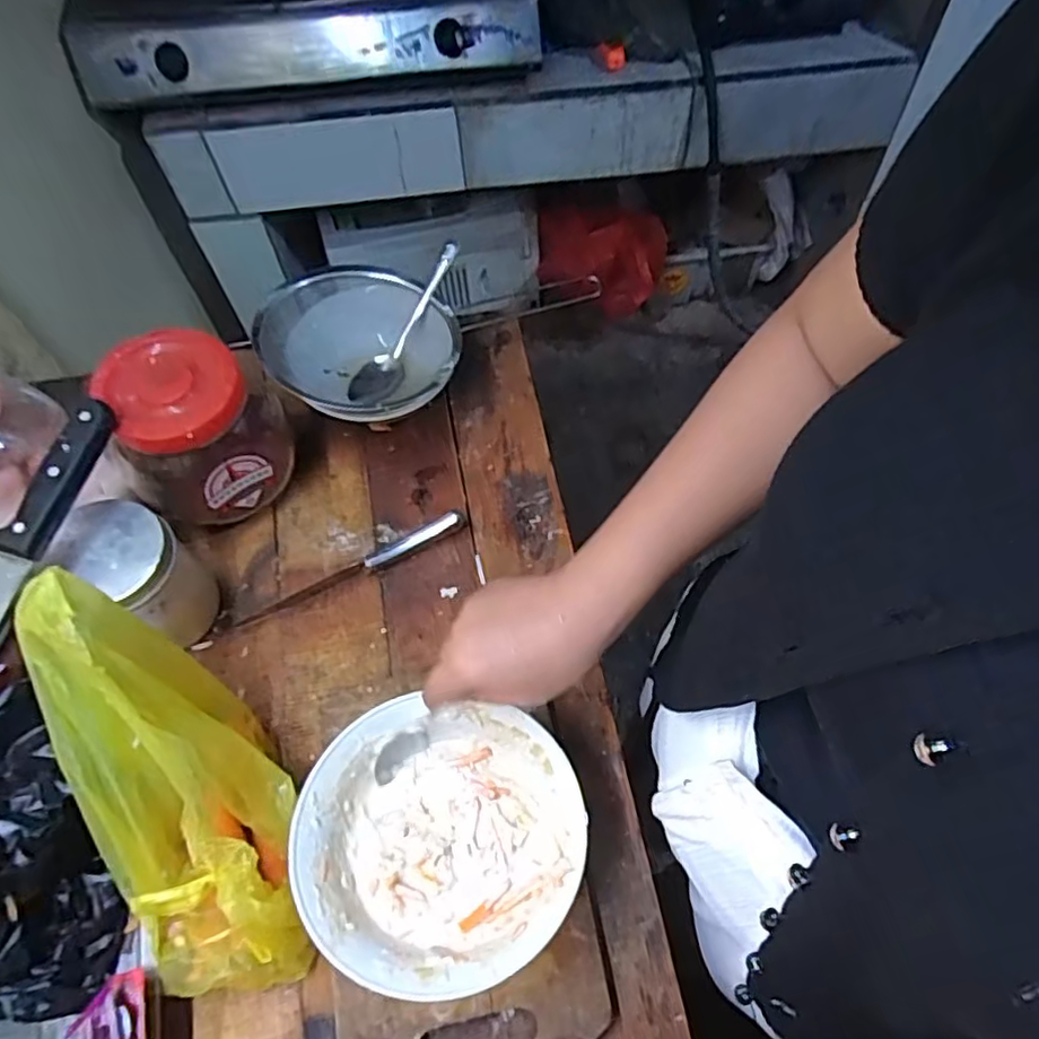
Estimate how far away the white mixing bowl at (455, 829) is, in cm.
48.4
